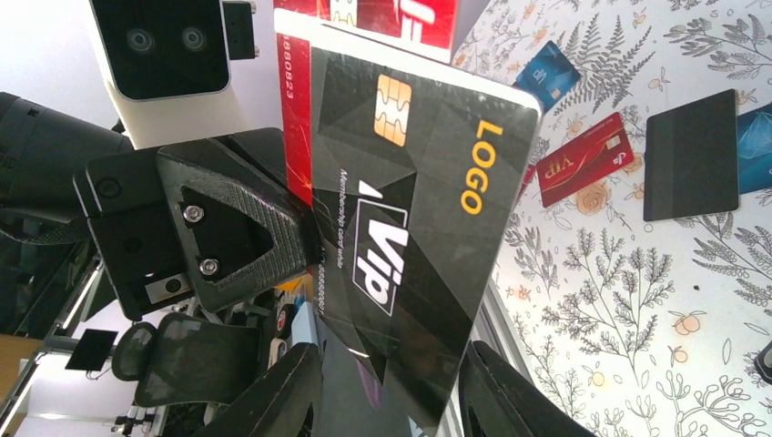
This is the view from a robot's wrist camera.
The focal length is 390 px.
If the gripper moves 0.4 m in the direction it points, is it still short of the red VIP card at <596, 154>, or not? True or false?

false

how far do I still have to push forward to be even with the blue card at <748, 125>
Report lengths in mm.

approx. 175 mm

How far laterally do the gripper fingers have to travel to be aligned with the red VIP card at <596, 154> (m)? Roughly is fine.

0.17 m to the right

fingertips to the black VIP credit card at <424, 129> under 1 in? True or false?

false

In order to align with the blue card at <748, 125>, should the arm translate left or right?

right

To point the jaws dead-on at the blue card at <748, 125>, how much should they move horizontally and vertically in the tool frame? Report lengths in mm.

216 mm to the right and 23 mm up

